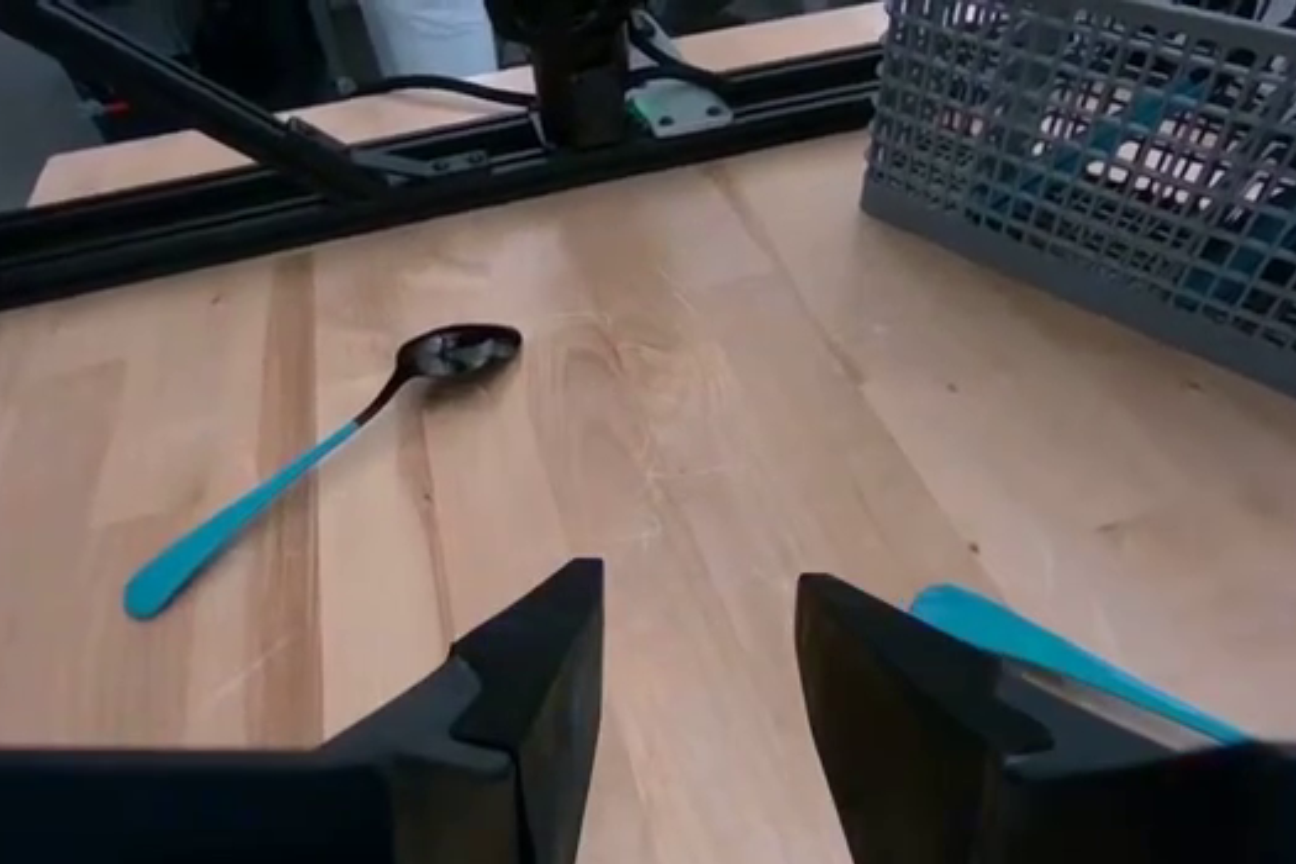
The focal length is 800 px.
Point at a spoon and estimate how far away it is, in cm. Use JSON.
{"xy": [460, 354], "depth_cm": 36.4}
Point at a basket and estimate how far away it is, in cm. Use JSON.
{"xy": [1151, 151], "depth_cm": 31.9}
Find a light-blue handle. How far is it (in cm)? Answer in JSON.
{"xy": [954, 608], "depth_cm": 27.1}
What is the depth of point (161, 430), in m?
0.363
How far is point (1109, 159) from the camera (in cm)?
33.1
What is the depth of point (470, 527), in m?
0.314
